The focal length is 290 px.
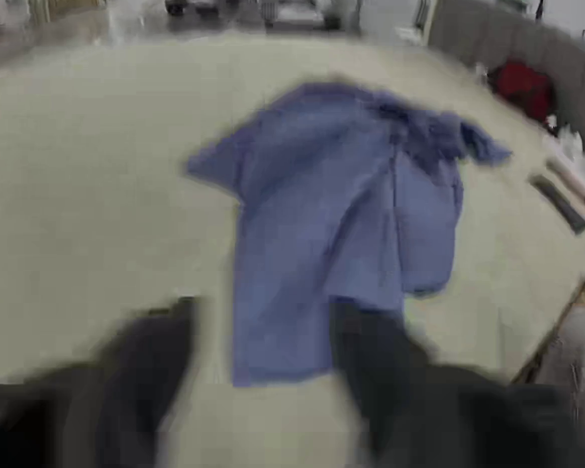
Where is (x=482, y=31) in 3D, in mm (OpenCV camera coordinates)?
(845, -788, 826)

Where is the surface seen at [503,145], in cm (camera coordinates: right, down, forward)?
(50.5, -17.9, 53.9)

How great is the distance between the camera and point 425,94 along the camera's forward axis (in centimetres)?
63.3

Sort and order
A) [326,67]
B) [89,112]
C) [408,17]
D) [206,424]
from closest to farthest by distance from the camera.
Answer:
[206,424]
[89,112]
[326,67]
[408,17]

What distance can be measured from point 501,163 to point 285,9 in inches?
95.69

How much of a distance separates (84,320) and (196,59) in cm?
62.6

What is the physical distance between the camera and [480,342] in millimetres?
244

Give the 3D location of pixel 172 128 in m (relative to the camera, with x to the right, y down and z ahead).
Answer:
(-0.177, -0.151, 0.372)

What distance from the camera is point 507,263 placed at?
1.026 feet

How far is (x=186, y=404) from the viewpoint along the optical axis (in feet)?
0.588

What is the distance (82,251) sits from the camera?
22.8cm

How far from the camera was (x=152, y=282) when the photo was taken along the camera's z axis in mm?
229

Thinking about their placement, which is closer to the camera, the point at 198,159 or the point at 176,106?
the point at 198,159

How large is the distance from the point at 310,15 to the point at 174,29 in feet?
5.127

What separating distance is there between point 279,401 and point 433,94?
0.772 m

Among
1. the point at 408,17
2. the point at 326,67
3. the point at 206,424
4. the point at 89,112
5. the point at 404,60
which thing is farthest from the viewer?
the point at 408,17

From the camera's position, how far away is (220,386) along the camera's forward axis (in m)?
0.192

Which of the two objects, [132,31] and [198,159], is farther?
[132,31]

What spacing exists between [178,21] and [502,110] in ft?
11.728

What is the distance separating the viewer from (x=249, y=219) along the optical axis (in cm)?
28.1

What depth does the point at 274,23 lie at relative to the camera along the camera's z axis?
2064mm

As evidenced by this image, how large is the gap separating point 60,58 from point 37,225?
692mm

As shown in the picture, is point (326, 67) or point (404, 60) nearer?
point (326, 67)
